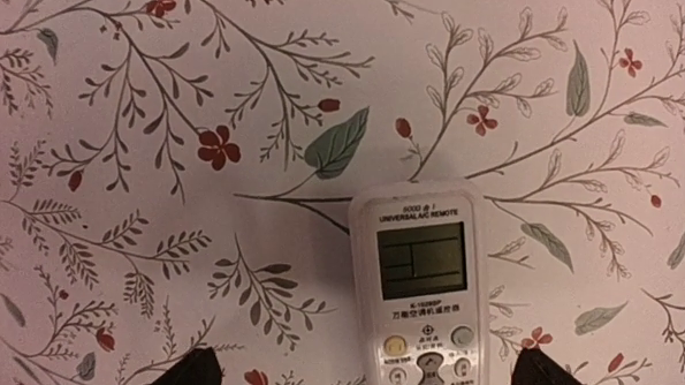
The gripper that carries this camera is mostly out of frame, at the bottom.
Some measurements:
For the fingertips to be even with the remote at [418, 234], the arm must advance 0.051 meters.
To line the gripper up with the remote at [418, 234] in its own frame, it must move 0.011 meters up.
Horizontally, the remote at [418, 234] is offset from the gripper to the right.
